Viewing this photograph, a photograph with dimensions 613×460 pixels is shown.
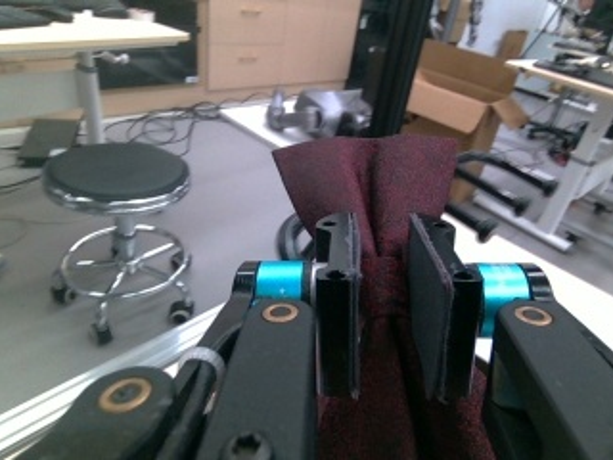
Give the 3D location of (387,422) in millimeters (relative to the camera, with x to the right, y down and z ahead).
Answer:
(17, 41, 88)

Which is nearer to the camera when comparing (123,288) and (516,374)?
(516,374)

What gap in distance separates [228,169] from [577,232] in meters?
1.666

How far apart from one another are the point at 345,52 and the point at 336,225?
360.8cm

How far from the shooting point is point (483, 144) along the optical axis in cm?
187.6

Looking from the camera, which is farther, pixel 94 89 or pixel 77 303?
pixel 94 89

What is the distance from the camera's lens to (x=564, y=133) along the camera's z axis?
295.7cm

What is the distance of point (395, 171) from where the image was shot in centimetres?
13.4

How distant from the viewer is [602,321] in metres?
0.443

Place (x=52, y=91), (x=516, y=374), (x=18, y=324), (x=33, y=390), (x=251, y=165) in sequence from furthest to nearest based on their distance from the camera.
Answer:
(x=251, y=165)
(x=52, y=91)
(x=18, y=324)
(x=33, y=390)
(x=516, y=374)

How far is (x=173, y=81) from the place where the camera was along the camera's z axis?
2561 millimetres

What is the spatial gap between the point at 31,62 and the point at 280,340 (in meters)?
1.755

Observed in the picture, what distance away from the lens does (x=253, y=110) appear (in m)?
2.739

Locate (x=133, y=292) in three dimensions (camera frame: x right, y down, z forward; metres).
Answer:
(-0.437, 0.158, 1.092)

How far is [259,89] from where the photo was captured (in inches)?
116.89

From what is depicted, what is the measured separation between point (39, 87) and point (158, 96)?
104.4 centimetres

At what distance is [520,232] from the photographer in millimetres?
1872

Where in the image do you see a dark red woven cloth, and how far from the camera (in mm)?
[385,181], 133 mm
